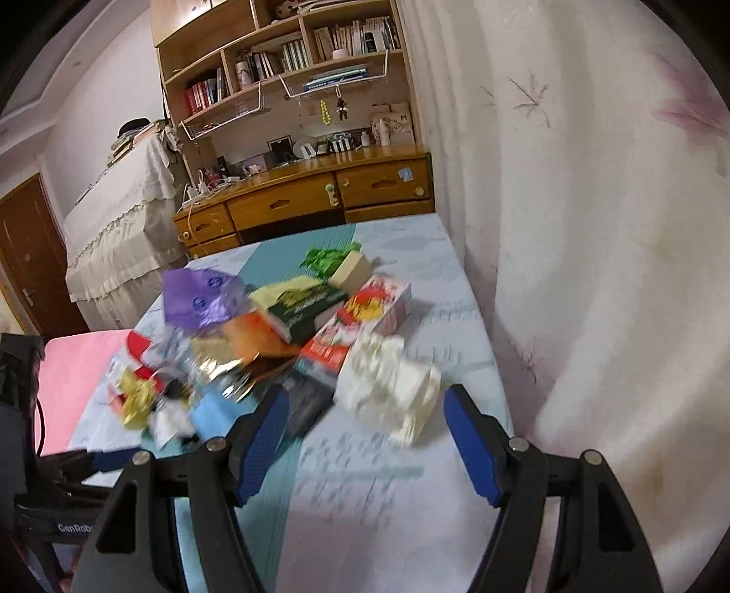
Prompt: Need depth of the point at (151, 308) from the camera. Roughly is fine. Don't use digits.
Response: Forty-nine centimetres

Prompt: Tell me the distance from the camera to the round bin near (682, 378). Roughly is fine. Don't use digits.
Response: Not found

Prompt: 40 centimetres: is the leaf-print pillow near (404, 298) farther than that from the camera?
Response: No leaf-print pillow visible

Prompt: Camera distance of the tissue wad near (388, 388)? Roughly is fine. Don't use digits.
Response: Nineteen centimetres

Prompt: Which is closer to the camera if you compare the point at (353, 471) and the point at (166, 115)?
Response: The point at (353, 471)

